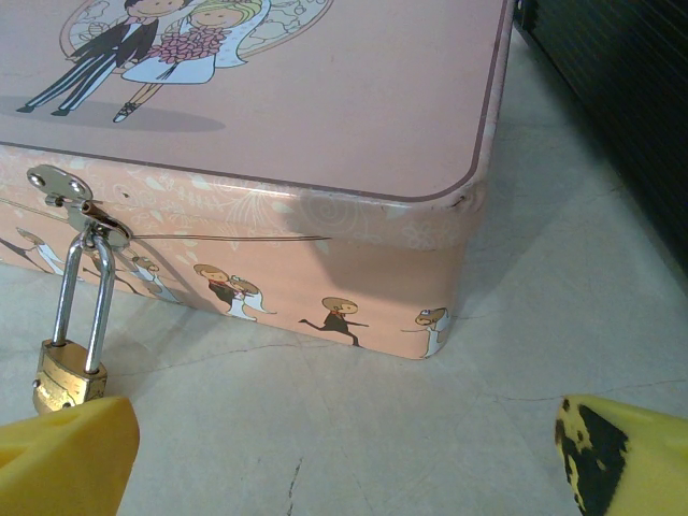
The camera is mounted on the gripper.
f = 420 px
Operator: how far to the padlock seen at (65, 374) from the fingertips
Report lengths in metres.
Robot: Close to 0.113m.
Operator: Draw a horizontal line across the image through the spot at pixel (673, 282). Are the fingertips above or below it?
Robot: The fingertips appear below the spot at pixel (673, 282) in the image.
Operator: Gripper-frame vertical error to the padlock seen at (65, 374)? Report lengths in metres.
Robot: Move 0.029m down.
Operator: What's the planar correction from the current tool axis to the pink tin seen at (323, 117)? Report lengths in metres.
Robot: It's 0.006m left and 0.056m up.
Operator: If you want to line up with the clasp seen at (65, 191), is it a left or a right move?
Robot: From what I can see, left.
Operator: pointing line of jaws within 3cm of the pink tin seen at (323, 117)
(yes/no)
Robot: no
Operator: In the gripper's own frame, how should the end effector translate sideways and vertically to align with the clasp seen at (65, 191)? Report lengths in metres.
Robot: Shift 0.088m left and 0.033m up.
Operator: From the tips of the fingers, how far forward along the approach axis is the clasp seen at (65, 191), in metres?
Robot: Roughly 0.060m ahead of the tips.
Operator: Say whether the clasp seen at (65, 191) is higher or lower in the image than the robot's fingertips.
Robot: The clasp seen at (65, 191) is higher in the image.
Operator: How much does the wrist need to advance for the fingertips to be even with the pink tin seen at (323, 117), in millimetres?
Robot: 56mm.
